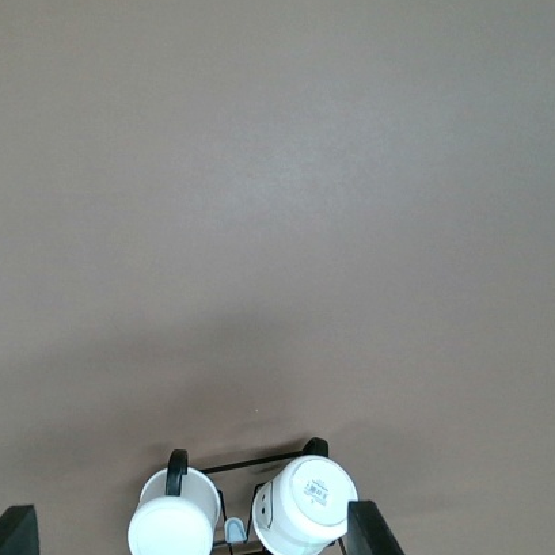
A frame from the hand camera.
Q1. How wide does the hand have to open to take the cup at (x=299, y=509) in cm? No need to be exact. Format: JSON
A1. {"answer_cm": 8}

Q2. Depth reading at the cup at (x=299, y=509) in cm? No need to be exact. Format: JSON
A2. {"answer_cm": 52}

